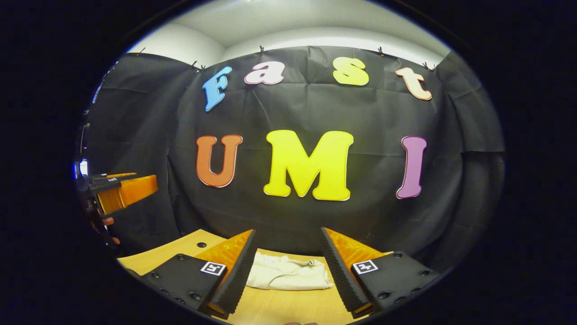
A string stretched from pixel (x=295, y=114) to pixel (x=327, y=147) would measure eight inches.
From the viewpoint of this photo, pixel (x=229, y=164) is twenty-five inches away.
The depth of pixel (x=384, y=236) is nineteen inches.
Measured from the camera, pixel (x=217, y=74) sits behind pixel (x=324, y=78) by four inches.
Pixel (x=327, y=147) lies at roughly twenty-two inches from the camera.
